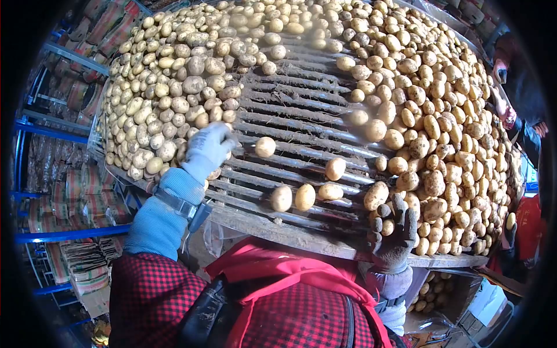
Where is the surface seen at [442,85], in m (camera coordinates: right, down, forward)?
(0.399, -0.228, 0.258)

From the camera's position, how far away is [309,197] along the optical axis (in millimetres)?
363

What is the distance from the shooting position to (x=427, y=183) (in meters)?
0.299

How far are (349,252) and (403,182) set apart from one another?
18.8 centimetres

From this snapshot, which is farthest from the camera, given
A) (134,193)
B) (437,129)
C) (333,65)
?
(134,193)

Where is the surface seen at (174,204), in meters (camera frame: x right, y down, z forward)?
(-0.191, 0.047, 0.275)

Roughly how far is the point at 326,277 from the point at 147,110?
21.73 inches

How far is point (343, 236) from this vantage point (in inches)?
14.59

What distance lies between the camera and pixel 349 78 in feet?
1.360

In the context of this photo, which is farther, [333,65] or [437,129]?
[333,65]

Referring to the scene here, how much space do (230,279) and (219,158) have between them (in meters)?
0.240

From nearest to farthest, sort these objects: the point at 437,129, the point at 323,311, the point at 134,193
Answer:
the point at 323,311, the point at 437,129, the point at 134,193

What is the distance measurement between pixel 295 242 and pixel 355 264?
35.8 cm

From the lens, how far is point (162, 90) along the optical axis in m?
0.346

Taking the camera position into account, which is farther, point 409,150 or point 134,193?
point 134,193

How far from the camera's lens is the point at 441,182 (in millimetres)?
282

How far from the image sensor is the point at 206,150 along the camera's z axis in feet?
1.069

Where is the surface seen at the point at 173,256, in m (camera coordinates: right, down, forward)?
(-0.204, 0.149, 0.267)

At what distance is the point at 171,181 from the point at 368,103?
0.468m

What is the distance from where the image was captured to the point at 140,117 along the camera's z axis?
0.357 m

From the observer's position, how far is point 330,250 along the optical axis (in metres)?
0.335

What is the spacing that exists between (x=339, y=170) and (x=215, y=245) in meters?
0.749

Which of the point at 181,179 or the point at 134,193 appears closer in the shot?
the point at 181,179
